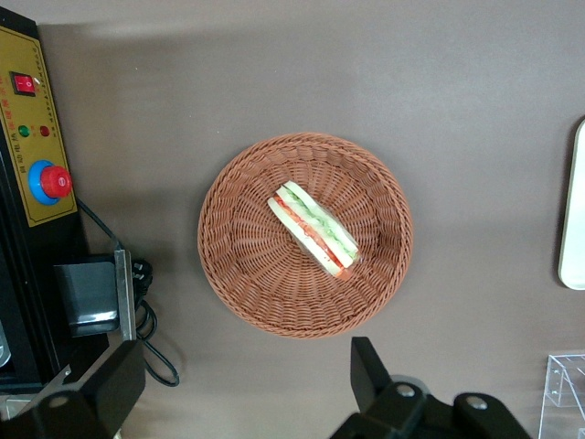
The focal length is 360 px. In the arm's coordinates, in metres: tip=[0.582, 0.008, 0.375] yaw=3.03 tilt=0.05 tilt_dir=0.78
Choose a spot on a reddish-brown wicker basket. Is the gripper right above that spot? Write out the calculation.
Reddish-brown wicker basket: pixel (238, 265)
Where the gripper would land: (292, 216)
Error right in the picture: about -0.086 m
Error up in the picture: about -0.086 m
Picture right, in the arm's axes = (cos(yaw), sin(yaw)) = (cos(3.03), sin(3.03)) = (-0.994, 0.111)
Picture up, in the arm's axes = (-sin(yaw), cos(yaw)) = (-0.111, -0.994)
Move = error right * picture right + error up * picture up = -0.086 * (-0.994, 0.111) + (-0.086) * (-0.111, -0.994) = (0.095, 0.076) m
New position = tip + move = (0.582, 0.008) + (0.095, 0.076) = (0.677, 0.084) m
Length of the move = sqrt(0.095^2 + 0.076^2) = 0.122 m
Lined up (within 0.02 m)? 0.122 >= 0.02, so no
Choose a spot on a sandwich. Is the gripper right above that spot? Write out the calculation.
Sandwich: pixel (315, 229)
Where the gripper would land: (292, 216)
Error right in the picture: about 0.029 m
Error up in the picture: about -0.012 m
Picture right, in the arm's axes = (cos(yaw), sin(yaw)) = (cos(3.03), sin(3.03)) = (-0.994, 0.111)
Picture up, in the arm's axes = (-sin(yaw), cos(yaw)) = (-0.111, -0.994)
Move = error right * picture right + error up * picture up = 0.029 * (-0.994, 0.111) + (-0.012) * (-0.111, -0.994) = (-0.027, 0.015) m
New position = tip + move = (0.582, 0.008) + (-0.027, 0.015) = (0.555, 0.023) m
Length of the move = sqrt((-0.027)^2 + 0.015^2) = 0.031 m
Lined up (within 0.02 m)? 0.031 >= 0.02, so no
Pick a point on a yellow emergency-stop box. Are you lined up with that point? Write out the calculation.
Yellow emergency-stop box: pixel (32, 137)
Where the gripper would land: (292, 216)
Error right in the picture: about -0.323 m
Error up in the picture: about 0.104 m
Picture right, in the arm's axes = (cos(yaw), sin(yaw)) = (cos(3.03), sin(3.03)) = (-0.994, 0.111)
Picture up, in the arm's axes = (-sin(yaw), cos(yaw)) = (-0.111, -0.994)
Move = error right * picture right + error up * picture up = -0.323 * (-0.994, 0.111) + 0.104 * (-0.111, -0.994) = (0.310, -0.139) m
New position = tip + move = (0.582, 0.008) + (0.310, -0.139) = (0.892, -0.131) m
Length of the move = sqrt(0.310^2 + (-0.139)^2) = 0.340 m
Lined up (within 0.02 m)? 0.340 >= 0.02, so no
